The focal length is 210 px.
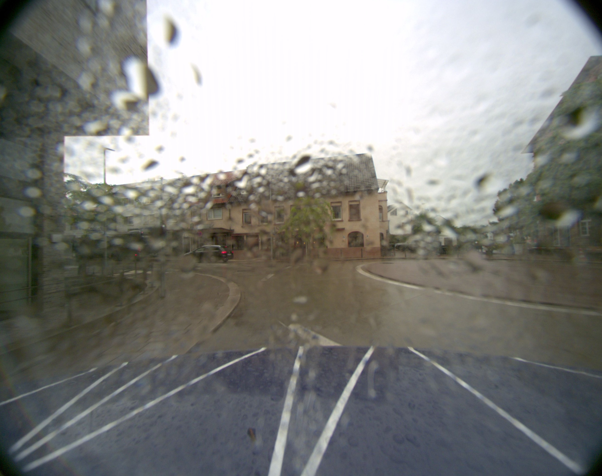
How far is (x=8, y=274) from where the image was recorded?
6.77 meters

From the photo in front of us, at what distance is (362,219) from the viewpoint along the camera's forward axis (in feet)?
69.4

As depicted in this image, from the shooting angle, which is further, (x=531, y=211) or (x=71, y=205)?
(x=531, y=211)

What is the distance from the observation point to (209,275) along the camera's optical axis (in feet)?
36.3

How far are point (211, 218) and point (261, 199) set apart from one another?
23.4 ft

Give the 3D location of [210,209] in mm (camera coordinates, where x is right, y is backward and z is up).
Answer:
(-11161, -25649, 3737)

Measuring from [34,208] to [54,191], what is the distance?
0.82m

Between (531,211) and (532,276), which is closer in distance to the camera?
(532,276)

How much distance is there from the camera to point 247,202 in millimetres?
23795

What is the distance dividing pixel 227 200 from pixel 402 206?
35980mm

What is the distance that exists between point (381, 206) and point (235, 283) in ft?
69.8

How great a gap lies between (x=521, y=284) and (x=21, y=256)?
53.8 feet

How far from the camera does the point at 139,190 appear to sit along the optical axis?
27.4m

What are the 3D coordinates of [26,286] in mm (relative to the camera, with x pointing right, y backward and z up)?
(-8347, -6389, -1392)

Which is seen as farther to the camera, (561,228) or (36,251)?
(561,228)

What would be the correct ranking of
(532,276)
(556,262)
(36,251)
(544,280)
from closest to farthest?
(36,251)
(544,280)
(532,276)
(556,262)

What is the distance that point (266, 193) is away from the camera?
24238 mm

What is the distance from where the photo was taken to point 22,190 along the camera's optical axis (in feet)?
21.3

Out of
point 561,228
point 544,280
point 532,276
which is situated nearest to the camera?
point 544,280

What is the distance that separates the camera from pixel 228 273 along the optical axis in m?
11.1

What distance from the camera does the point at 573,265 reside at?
43.4 feet

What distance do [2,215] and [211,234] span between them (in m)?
17.8

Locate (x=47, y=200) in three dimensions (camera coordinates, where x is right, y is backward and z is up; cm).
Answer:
(-841, -699, 131)
